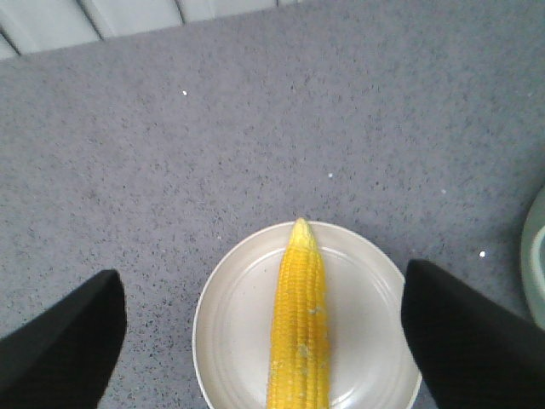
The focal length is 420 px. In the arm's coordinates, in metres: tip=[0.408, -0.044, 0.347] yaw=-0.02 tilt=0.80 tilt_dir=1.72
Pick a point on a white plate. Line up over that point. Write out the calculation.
White plate: at (375, 375)
Spot straight below the gripper: (304, 343)
Error right in the image: about 0.055 m
Error up in the image: about -0.022 m
Image right, in the arm's axes = (cos(yaw), sin(yaw)) = (cos(-0.02), sin(-0.02)) = (1.000, -0.020)
Image up, in the arm's axes = (-sin(yaw), cos(yaw)) = (0.020, 1.000)
Move = error right * image right + error up * image up = 0.055 * (1.000, -0.020) + (-0.022) * (0.020, 1.000) = (0.055, -0.023) m
Target = tip + move = (0.408, -0.044) + (0.055, -0.023) = (0.463, -0.067) m
Length of the move = sqrt(0.055^2 + (-0.023)^2) = 0.060 m
Lined up to begin with (within 0.02 m)? 0.060 >= 0.02, so no
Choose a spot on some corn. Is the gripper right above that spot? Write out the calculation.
Corn: at (300, 345)
Spot straight below the gripper: (304, 343)
Error right in the image: about -0.004 m
Error up in the image: about -0.001 m
Image right, in the arm's axes = (cos(yaw), sin(yaw)) = (cos(-0.02), sin(-0.02)) = (1.000, -0.020)
Image up, in the arm's axes = (-sin(yaw), cos(yaw)) = (0.020, 1.000)
Move = error right * image right + error up * image up = -0.004 * (1.000, -0.020) + (-0.001) * (0.020, 1.000) = (-0.004, -0.001) m
Target = tip + move = (0.408, -0.044) + (-0.004, -0.001) = (0.404, -0.045) m
Length of the move = sqrt((-0.004)^2 + (-0.001)^2) = 0.004 m
Lined up (within 0.02 m)? 0.004 < 0.02, so yes
